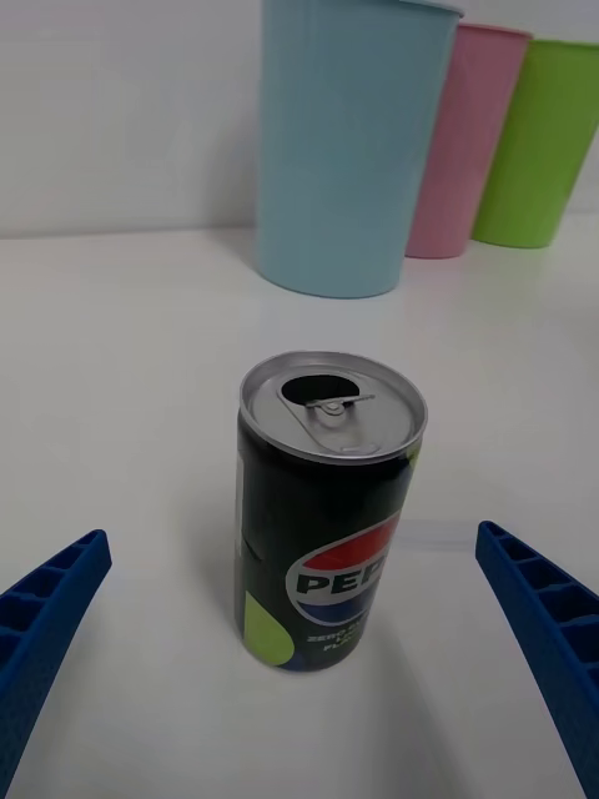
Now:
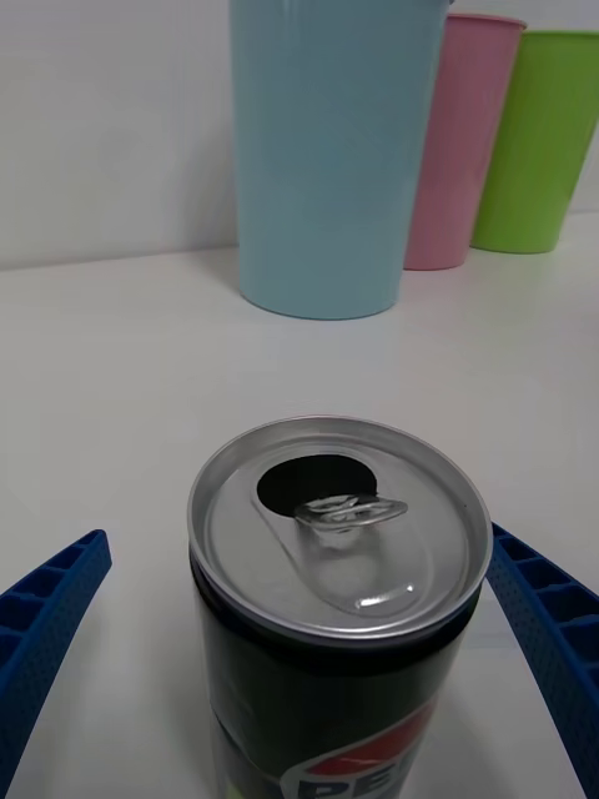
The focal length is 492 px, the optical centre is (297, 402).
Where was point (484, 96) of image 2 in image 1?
[490, 100]
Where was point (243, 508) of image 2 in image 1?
[273, 399]
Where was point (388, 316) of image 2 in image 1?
[389, 298]
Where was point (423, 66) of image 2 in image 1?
[432, 76]
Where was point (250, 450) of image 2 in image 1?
[277, 368]
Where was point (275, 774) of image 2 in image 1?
[282, 572]
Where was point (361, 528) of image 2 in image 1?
[346, 414]
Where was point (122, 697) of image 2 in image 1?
[165, 563]
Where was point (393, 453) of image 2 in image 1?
[372, 376]
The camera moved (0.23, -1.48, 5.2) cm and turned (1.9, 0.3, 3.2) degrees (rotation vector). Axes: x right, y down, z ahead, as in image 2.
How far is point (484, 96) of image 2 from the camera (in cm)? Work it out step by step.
In image 1: (490, 100)
Lens distortion: small
With the camera's turn undone = (490, 100) rotated by (-1.9, -0.3, -3.2) degrees = (467, 113)
Disparity in x = 467 − 484 = -17 px
Pixels from centre = 467 − 297 = 170 px
Depth = (focal length × move right − pixels from centre × move ahead) ÷ disparity = (492 × 0.23 − 170 × 5.2) ÷ (-17) = (113.16 − 884) ÷ (-17) = -770.84 ÷ (-17) = 45.3 cm
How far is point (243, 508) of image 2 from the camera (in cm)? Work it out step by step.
In image 1: (273, 399)
Lens distortion: small
With the camera's turn undone = (273, 399) rotated by (-1.9, -0.3, -3.2) degrees = (271, 417)
Disparity in y = 417 − 508 = -91 px
Pixels from centre = 417 − 402 = 15 px
Depth = (focal length × move down − pixels from centre × move ahead) ÷ disparity = (492 × (-1.48) − 15 × 5.2) ÷ (-91) = (-728.16 − 78) ÷ (-91) = -806.16 ÷ (-91) = 8.9 cm
